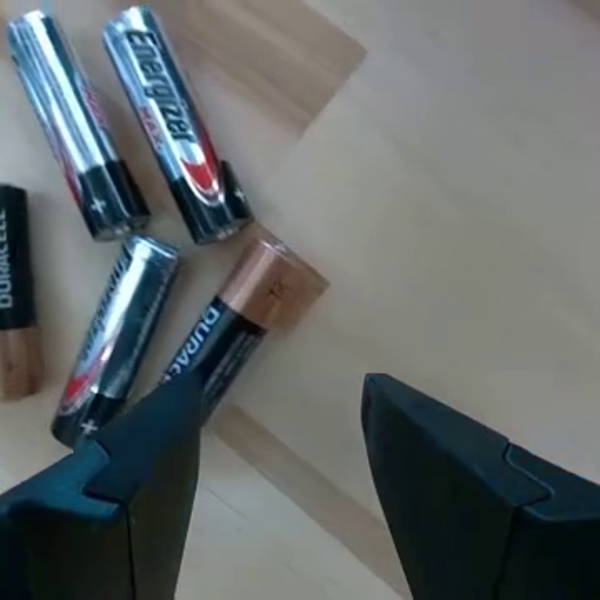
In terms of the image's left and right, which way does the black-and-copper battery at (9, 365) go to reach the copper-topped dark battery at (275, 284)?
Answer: right
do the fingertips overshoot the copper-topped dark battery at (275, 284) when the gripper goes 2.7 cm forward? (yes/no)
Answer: yes
